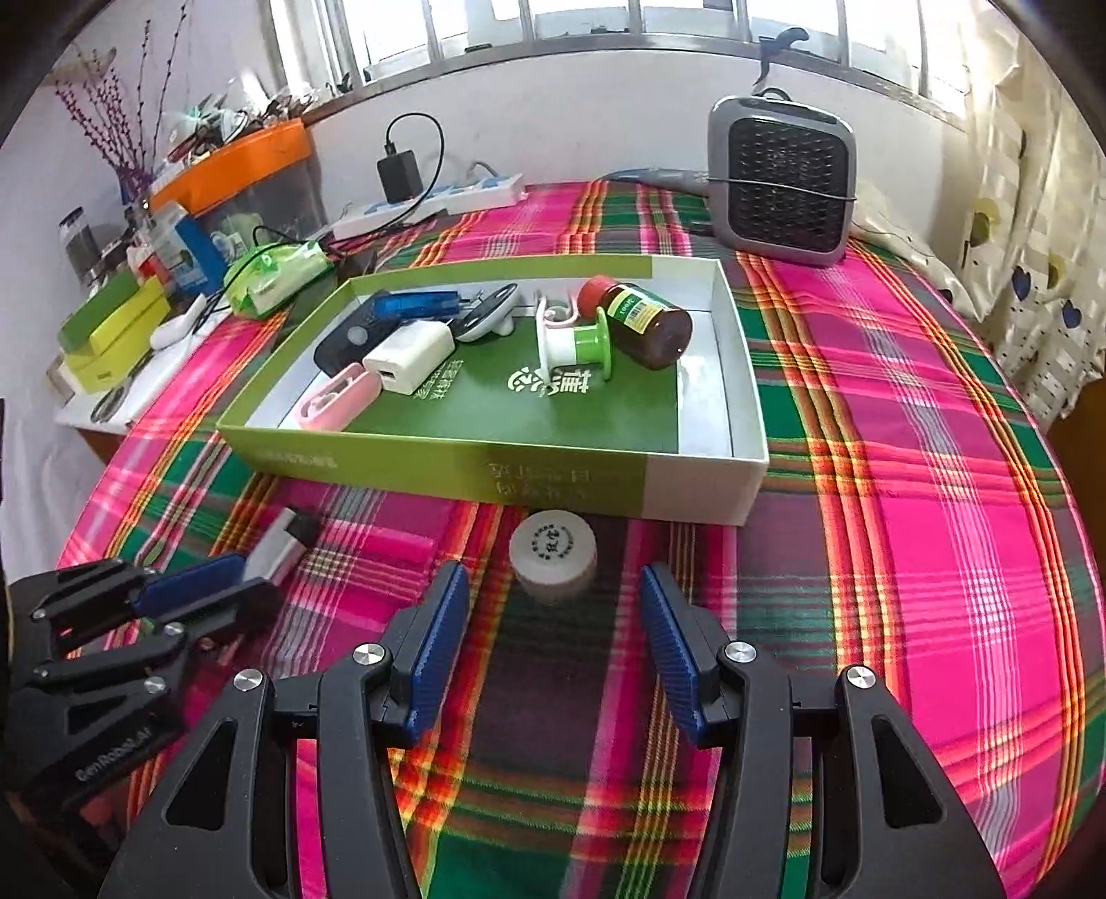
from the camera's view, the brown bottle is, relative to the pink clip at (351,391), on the right.
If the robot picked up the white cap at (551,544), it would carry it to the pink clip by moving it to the left in the frame.
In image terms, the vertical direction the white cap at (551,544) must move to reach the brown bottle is up.
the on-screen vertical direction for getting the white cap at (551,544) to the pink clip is up
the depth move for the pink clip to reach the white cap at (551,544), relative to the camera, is closer
